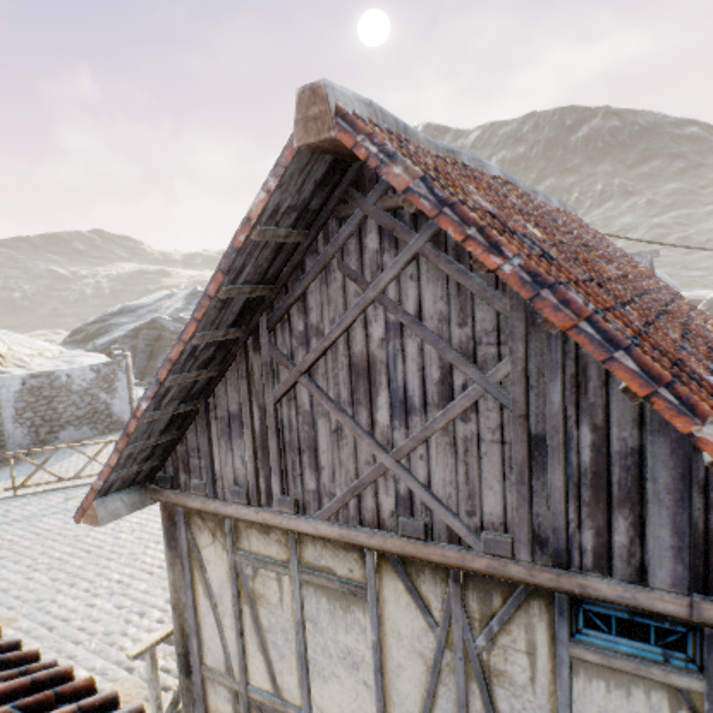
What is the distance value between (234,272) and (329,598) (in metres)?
2.93

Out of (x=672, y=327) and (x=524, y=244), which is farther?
(x=672, y=327)

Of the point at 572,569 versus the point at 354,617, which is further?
the point at 354,617

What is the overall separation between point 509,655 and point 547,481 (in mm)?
1455

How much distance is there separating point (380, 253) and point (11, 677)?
10.5ft

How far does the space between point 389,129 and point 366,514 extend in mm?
2702

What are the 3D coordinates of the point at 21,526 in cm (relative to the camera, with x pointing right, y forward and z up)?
(-811, 1245, -411)

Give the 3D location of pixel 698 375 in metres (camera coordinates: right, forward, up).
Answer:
(1.80, 3.13, -0.10)

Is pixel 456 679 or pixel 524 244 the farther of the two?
pixel 456 679

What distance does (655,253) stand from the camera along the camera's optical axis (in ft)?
100

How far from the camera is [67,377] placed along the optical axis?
2091cm

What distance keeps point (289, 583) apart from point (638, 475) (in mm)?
3109

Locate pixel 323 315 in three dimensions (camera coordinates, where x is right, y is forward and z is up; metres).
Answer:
(-0.26, 4.10, 0.31)

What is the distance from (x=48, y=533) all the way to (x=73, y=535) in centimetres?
68

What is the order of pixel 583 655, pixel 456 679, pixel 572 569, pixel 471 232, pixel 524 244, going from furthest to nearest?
pixel 456 679 > pixel 583 655 > pixel 572 569 > pixel 524 244 > pixel 471 232

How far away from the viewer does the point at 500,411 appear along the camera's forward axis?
11.6ft

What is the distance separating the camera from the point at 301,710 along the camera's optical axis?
199 inches

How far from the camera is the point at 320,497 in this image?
433cm

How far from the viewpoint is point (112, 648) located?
7.72 meters

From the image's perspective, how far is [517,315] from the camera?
11.1 ft

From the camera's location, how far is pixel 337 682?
4.81m

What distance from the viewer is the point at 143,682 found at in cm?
699

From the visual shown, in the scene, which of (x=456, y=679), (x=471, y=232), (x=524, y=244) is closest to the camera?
(x=471, y=232)
